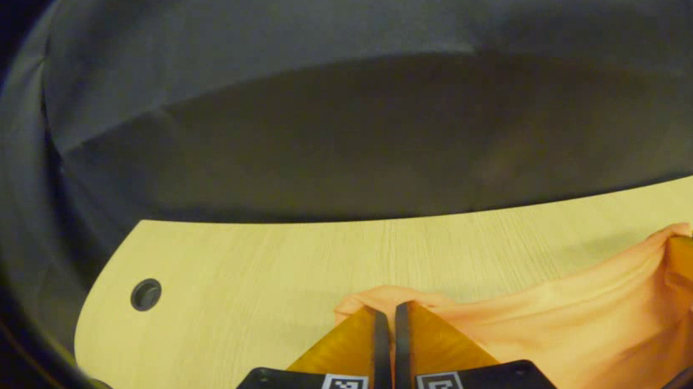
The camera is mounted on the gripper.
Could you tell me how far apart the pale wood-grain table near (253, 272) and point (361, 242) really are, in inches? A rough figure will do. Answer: roughly 6 in
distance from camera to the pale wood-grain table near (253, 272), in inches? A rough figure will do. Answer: roughly 13 in
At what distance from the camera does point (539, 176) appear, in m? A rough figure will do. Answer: roughly 0.28 m
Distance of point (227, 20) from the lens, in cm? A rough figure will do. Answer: roughly 20 cm
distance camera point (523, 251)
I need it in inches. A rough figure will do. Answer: roughly 11 in
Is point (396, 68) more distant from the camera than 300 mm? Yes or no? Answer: no
